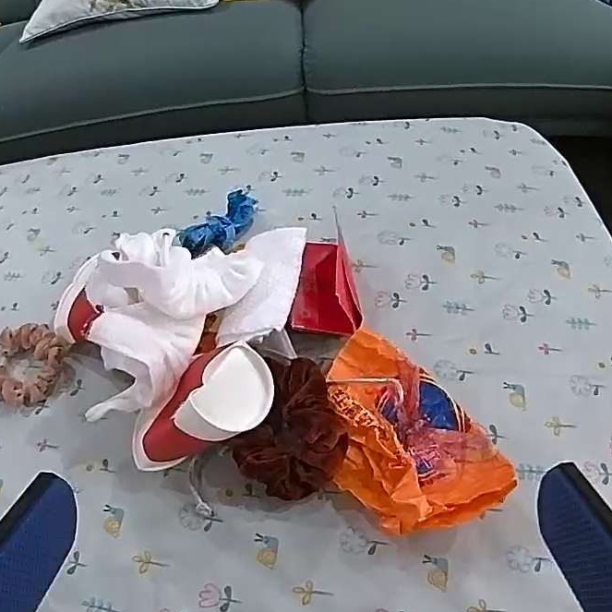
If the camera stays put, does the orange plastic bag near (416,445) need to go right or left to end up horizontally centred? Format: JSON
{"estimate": "left"}

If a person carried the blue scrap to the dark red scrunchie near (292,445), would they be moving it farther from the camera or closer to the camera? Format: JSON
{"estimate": "closer"}

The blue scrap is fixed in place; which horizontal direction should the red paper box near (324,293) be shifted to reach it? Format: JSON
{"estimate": "left"}

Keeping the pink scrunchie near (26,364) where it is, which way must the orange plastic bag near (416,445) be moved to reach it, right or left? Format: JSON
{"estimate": "left"}

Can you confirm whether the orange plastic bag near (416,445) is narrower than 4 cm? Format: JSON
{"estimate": false}

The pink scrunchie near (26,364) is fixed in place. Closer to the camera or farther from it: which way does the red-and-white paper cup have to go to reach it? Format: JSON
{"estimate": "farther"}

